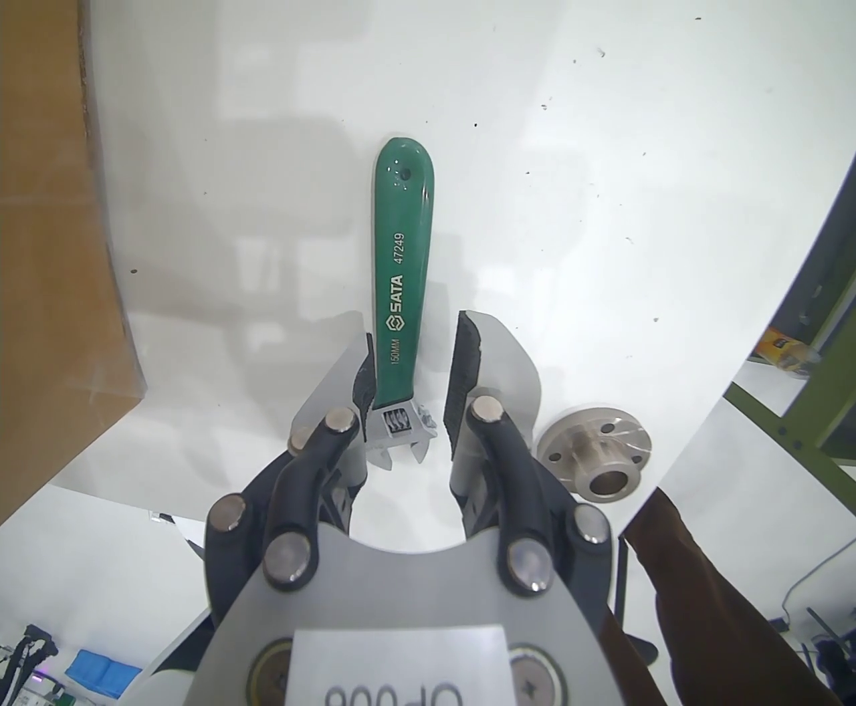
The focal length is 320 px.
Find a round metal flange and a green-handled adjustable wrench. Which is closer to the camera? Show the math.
Round metal flange: pixel (596, 460), depth: about 15.2 cm
Green-handled adjustable wrench: pixel (401, 266), depth: about 12.2 cm
Depths: 12.2 < 15.2
Answer: green-handled adjustable wrench
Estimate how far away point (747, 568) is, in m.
1.223
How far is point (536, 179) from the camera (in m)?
0.114
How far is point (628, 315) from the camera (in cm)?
13.4
